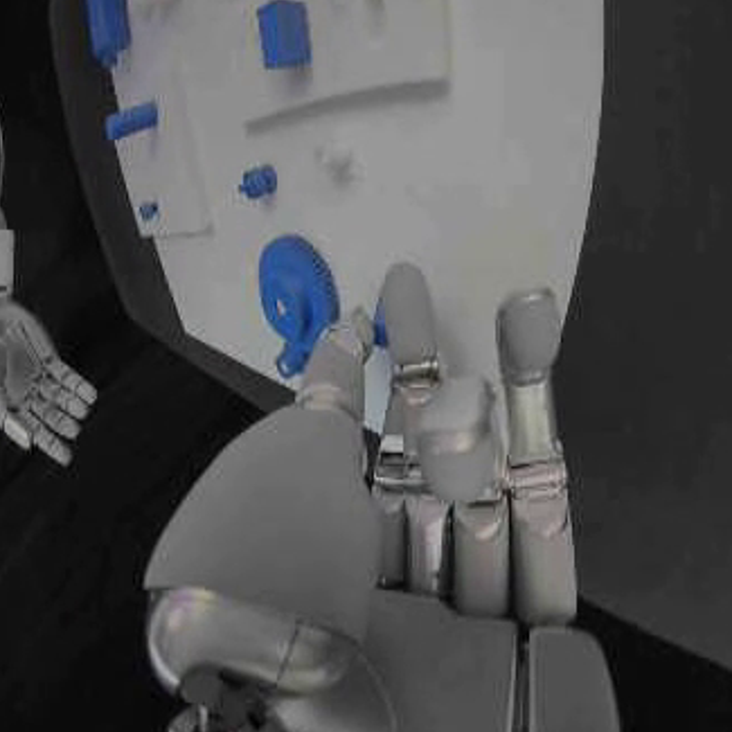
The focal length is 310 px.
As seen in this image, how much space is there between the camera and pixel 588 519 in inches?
5.59

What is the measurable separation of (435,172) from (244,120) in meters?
0.107

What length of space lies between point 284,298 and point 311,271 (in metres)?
0.023

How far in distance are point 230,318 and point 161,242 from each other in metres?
0.113

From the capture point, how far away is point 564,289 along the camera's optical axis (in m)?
0.104

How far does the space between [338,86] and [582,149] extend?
0.092 m

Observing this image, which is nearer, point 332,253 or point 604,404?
point 604,404

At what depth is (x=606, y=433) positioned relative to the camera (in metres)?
0.118

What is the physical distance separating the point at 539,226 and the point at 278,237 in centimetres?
13.8

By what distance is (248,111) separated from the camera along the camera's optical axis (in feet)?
0.454

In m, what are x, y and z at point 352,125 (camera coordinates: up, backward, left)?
(0.085, -0.122, 0.005)

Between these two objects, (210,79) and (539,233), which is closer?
(539,233)

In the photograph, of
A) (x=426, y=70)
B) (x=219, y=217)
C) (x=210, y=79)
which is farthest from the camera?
(x=219, y=217)

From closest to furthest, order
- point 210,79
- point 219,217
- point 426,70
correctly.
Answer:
point 426,70, point 210,79, point 219,217

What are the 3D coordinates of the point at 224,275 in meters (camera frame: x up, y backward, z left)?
(0.061, -0.234, 0.114)

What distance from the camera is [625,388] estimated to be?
0.105 metres

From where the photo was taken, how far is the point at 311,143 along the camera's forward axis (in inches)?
5.42

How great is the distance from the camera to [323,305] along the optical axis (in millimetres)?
168

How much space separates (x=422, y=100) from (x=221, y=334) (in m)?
0.239

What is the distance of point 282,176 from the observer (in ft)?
0.517

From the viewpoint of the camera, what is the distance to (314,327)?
0.175 m

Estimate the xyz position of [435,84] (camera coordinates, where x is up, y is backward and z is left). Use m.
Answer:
(0.083, -0.096, -0.026)
